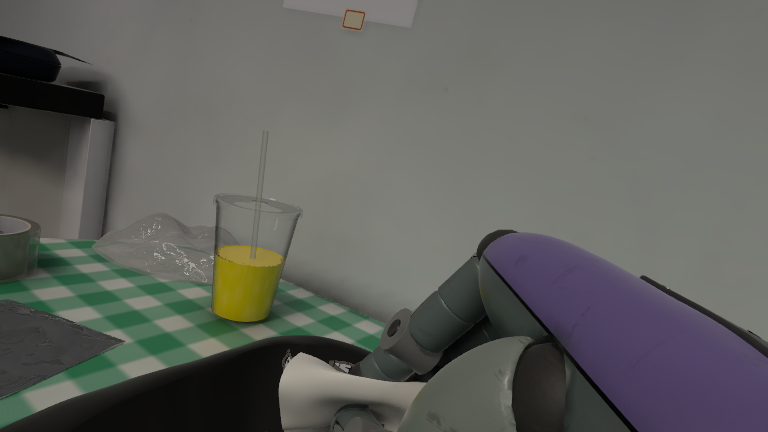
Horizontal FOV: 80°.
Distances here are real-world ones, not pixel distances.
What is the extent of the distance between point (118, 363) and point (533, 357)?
0.383 meters

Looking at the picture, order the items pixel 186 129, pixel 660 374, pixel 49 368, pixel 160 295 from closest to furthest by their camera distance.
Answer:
pixel 660 374
pixel 49 368
pixel 160 295
pixel 186 129

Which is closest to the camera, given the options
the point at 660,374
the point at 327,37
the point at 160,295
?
the point at 660,374

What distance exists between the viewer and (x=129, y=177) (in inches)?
32.58

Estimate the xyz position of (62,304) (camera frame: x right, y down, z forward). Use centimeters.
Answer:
(-31.0, 8.5, 43.8)

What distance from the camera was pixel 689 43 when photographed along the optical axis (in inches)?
16.36

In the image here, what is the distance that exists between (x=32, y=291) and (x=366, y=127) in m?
0.399

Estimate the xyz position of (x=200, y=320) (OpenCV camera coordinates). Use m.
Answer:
(-0.188, 0.107, 0.467)

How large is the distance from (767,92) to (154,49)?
2.763 ft

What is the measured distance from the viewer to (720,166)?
0.407 metres

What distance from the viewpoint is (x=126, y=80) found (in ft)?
2.700

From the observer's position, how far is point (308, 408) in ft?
0.506

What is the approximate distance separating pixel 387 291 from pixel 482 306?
44.9cm

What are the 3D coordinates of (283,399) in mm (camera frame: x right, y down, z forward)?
(-34, 62, 155)

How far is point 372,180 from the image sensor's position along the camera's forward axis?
58.2cm

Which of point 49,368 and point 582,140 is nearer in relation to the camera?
point 49,368

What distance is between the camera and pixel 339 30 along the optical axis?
1.964 ft

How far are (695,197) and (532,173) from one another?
14.7 cm

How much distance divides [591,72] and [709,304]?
0.245m

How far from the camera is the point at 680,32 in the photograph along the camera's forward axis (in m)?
0.419

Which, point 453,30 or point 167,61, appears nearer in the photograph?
point 453,30

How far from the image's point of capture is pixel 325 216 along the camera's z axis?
61.9cm

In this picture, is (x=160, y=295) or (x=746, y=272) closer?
(x=746, y=272)
